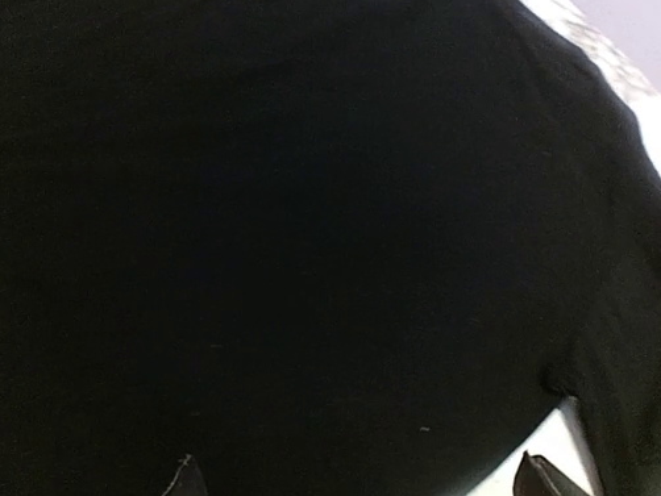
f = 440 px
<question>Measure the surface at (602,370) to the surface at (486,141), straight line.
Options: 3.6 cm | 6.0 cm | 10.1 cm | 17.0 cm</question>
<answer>17.0 cm</answer>
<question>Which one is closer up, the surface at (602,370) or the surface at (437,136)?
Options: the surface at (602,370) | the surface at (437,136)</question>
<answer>the surface at (602,370)</answer>
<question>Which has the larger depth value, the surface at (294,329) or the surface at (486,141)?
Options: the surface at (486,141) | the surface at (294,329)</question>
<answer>the surface at (486,141)</answer>
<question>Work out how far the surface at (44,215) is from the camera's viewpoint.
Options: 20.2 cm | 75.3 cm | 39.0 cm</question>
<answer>20.2 cm</answer>
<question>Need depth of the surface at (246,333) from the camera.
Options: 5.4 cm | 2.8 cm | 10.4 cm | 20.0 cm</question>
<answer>20.0 cm</answer>
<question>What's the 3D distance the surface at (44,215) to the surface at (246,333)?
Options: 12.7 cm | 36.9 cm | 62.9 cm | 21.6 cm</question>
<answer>12.7 cm</answer>
